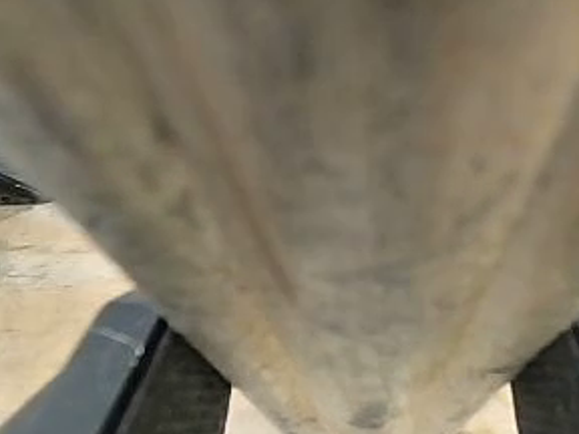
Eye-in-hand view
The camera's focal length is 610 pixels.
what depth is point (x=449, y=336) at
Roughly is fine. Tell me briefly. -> Point (x=449, y=336) is at a depth of 0.07m.
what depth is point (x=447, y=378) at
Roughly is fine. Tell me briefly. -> Point (x=447, y=378) is at a depth of 0.07m.
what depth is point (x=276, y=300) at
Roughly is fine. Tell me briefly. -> Point (x=276, y=300) is at a depth of 0.06m.
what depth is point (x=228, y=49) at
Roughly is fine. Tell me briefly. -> Point (x=228, y=49) is at a depth of 0.05m.
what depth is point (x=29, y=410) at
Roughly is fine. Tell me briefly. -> Point (x=29, y=410) is at a depth of 0.06m.
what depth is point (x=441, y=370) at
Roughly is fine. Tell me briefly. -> Point (x=441, y=370) is at a depth of 0.07m.
